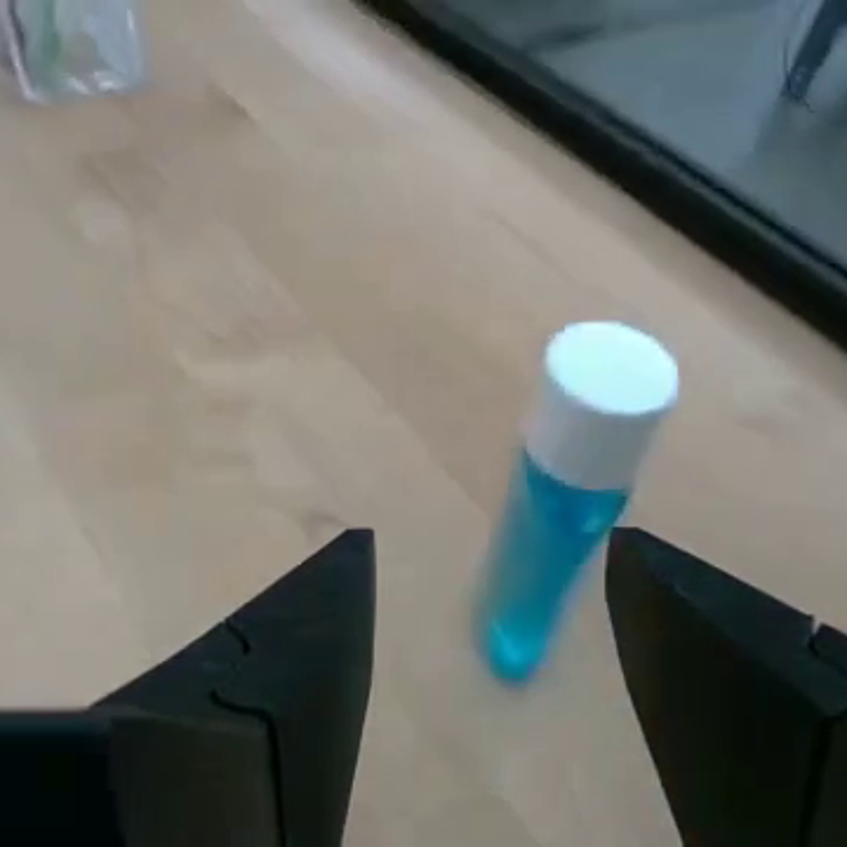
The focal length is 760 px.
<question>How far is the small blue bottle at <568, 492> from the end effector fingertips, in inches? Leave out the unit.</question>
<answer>1.2</answer>
